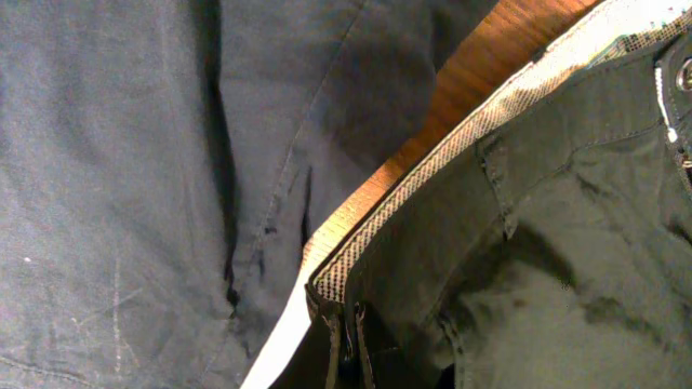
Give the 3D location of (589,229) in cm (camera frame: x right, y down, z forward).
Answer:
(13.6, 1.9, 19.6)

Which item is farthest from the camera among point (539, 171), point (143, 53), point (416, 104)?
point (539, 171)

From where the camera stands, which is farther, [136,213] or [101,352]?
[101,352]

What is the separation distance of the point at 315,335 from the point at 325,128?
0.091 meters

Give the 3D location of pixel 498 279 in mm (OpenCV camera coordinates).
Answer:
(80, 45, 187)

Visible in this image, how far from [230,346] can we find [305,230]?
0.071m

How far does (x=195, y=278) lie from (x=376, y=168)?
97mm

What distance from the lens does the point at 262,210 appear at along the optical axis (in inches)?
6.28

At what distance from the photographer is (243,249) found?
0.533ft

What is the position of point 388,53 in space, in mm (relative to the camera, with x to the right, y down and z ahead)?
(16, -56, 138)

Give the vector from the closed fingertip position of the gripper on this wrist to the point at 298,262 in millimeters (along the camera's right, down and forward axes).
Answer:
(-24, 0, 84)

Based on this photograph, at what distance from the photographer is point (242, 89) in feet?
0.437

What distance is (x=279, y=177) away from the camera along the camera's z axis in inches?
6.05

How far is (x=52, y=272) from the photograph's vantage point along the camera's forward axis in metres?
0.166

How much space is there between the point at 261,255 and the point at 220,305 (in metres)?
0.030

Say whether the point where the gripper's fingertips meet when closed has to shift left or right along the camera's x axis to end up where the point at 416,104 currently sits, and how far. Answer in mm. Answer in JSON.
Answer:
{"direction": "right", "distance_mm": 30}

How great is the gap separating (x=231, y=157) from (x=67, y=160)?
0.221 ft

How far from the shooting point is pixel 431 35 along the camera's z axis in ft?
0.460

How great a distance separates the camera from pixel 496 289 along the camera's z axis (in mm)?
187

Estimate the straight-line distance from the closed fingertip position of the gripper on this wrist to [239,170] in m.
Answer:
0.082

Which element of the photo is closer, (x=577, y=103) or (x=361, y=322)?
(x=361, y=322)

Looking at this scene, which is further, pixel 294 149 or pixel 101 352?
pixel 101 352

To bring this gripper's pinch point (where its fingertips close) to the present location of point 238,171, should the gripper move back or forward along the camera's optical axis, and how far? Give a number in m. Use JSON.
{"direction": "forward", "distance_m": 0.052}

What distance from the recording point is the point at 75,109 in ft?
0.433

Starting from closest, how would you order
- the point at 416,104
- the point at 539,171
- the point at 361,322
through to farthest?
the point at 361,322
the point at 416,104
the point at 539,171

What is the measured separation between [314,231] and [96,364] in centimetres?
13.2

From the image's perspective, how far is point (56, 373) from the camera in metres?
0.180
